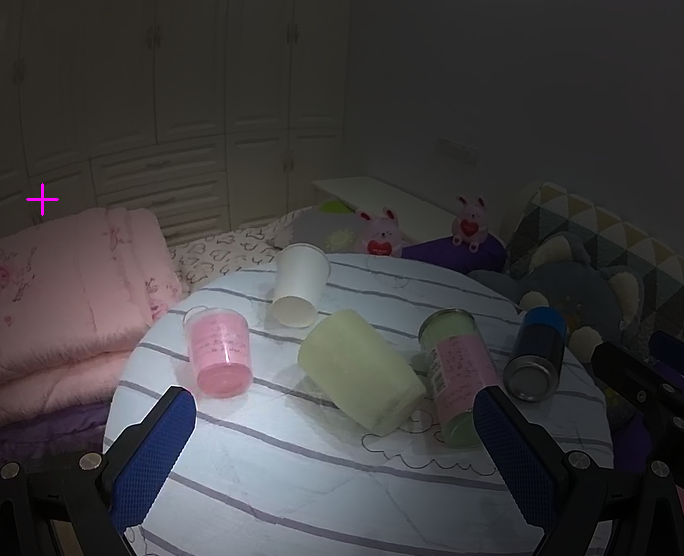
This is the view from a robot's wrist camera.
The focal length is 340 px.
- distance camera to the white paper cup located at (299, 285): 383 millimetres
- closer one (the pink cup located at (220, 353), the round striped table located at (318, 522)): the round striped table
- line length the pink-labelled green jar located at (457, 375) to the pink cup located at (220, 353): 210 millimetres
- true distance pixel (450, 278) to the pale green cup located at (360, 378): 313 millimetres
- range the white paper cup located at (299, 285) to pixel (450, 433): 228 millimetres
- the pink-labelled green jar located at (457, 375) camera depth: 270 millimetres
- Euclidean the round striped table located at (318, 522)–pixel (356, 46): 2244 millimetres
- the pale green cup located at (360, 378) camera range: 268 millimetres
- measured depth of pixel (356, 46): 1738 millimetres
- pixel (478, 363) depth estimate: 275 millimetres
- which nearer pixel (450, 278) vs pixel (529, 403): pixel (529, 403)
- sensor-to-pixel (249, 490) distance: 218 millimetres
